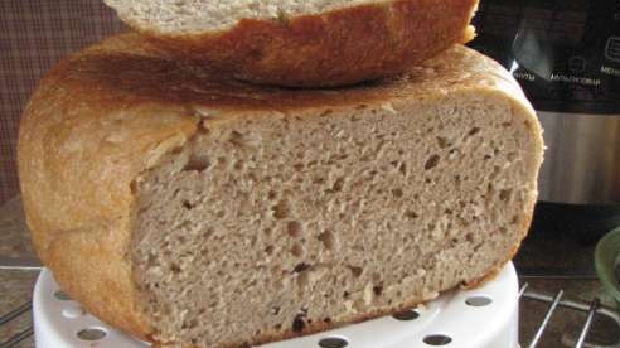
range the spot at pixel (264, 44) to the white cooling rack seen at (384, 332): 5.0 in.
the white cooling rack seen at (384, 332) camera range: 20.0 in.
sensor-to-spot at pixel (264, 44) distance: 18.6 in.
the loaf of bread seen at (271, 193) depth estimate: 19.5 in.
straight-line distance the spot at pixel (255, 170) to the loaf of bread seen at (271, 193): 0.5 in.
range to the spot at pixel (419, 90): 20.0 in.
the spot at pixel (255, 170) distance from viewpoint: 19.2 in.
